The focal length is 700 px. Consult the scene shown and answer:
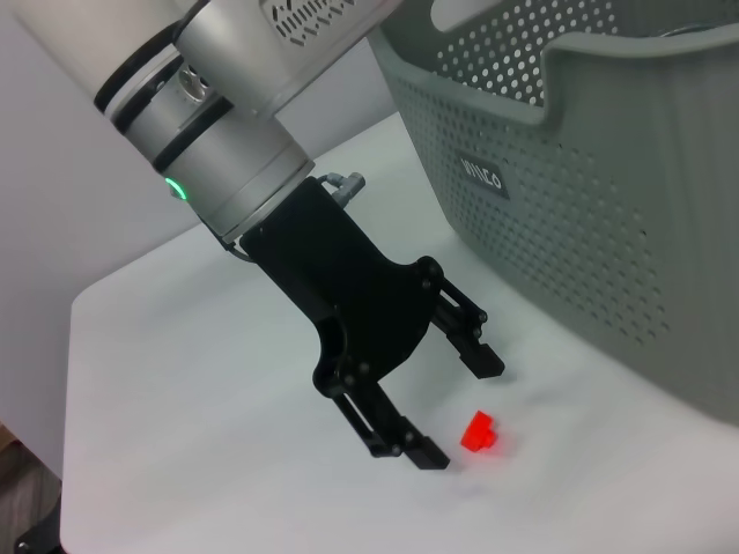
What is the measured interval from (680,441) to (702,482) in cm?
2.4

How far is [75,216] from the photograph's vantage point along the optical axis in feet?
2.451

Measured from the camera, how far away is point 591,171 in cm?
28.5

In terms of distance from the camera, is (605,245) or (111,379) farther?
(111,379)

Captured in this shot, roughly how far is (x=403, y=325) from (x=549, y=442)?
4.03 inches

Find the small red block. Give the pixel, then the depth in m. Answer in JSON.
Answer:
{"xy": [483, 434], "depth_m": 0.367}

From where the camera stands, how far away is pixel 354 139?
2.626ft

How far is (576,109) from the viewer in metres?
0.266

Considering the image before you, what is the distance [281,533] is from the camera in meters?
0.388

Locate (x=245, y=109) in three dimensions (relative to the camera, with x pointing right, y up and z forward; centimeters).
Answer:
(-4.8, 6.6, 27.6)

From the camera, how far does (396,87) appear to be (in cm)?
45.4

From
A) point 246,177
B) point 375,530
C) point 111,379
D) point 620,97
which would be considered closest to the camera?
point 620,97

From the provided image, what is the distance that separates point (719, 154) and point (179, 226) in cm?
65.0

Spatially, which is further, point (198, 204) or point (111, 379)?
point (111, 379)

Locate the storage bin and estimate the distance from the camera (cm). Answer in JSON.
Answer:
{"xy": [600, 231], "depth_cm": 30.8}

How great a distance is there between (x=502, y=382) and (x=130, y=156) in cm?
50.0

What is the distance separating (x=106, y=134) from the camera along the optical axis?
2.359ft

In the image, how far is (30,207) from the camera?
0.728 metres

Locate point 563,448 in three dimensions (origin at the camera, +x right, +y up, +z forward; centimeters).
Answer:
(9.8, -8.6, 35.3)
